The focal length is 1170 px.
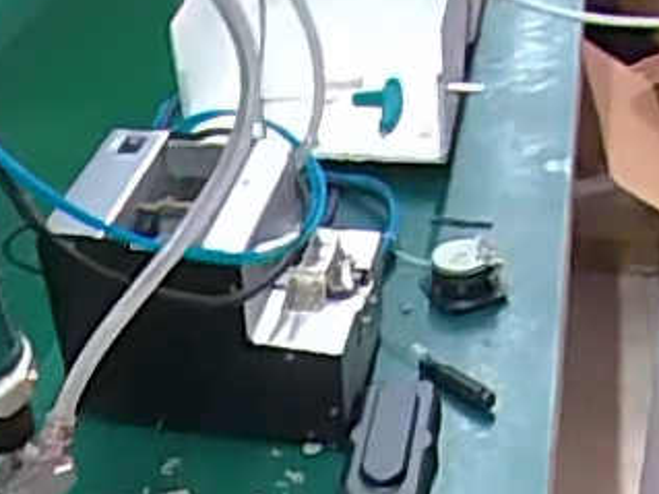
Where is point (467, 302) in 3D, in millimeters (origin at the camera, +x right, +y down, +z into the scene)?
(95, 38, 813)

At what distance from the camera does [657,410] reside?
0.947 metres

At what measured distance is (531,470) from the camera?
0.691 metres

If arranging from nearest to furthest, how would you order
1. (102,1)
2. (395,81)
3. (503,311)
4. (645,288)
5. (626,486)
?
(503,311) → (395,81) → (102,1) → (626,486) → (645,288)

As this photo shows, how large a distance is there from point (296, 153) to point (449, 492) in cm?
23.0

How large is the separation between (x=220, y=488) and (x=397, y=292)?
218mm

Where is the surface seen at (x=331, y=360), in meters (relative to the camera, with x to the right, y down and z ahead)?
(0.001, 0.066, 0.675)

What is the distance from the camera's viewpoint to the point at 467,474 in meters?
0.692

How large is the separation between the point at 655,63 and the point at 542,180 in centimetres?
114.4

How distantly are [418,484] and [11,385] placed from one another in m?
0.297

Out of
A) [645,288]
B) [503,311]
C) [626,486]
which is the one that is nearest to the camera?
[503,311]

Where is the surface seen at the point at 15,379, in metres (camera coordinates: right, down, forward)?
(-0.120, 0.051, 0.440)

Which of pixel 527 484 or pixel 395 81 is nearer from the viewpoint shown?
pixel 527 484

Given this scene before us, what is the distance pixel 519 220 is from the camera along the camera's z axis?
0.879 m

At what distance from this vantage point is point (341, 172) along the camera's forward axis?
931 mm

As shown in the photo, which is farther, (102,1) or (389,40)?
(102,1)

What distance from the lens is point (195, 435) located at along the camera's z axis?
2.373ft

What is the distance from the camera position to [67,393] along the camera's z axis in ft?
1.635

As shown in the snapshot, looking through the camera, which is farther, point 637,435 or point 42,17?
point 637,435

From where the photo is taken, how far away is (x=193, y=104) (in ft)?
3.290

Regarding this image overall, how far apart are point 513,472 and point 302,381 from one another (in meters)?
0.133

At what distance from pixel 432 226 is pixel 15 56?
25.47 inches

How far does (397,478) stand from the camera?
0.661 metres
